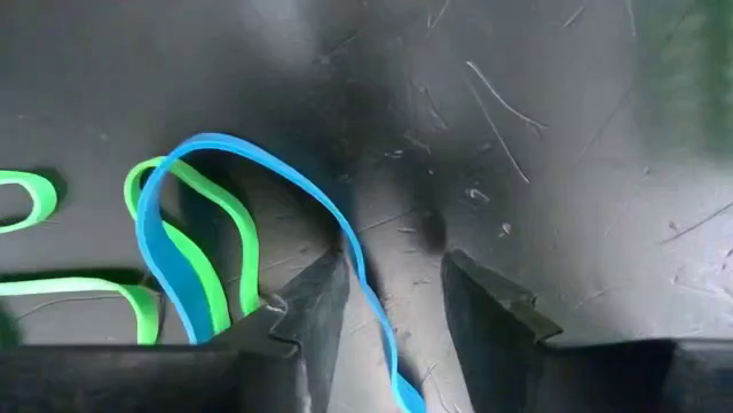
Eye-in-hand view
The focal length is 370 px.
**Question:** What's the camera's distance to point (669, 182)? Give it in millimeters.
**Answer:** about 114 mm

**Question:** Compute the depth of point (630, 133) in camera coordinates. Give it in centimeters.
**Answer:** about 10.9 cm

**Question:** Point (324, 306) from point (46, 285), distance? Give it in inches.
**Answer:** about 3.7 in

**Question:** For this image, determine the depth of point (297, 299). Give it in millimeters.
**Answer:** about 72 mm

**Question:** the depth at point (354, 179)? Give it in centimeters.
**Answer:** about 10.9 cm

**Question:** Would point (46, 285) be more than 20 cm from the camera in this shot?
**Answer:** no

